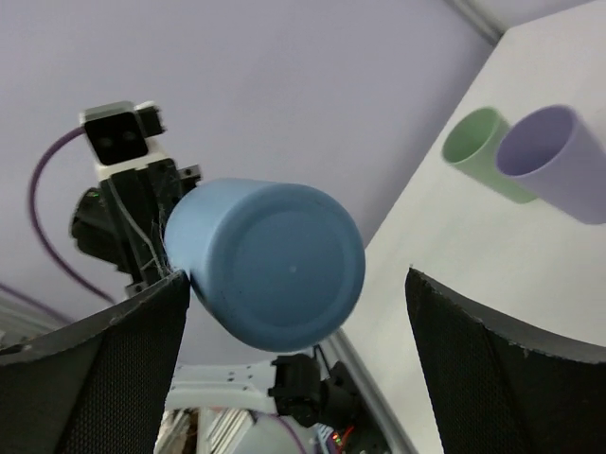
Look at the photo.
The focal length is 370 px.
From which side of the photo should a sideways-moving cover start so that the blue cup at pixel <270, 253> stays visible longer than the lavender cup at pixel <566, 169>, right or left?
right
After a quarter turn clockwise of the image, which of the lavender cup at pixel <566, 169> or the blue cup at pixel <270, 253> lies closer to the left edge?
the blue cup
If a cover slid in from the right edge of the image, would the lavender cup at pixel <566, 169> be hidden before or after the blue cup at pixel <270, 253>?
before
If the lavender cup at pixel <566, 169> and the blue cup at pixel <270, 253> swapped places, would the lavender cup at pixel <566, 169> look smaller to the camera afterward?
no
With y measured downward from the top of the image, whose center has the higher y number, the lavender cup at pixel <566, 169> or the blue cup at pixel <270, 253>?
the blue cup
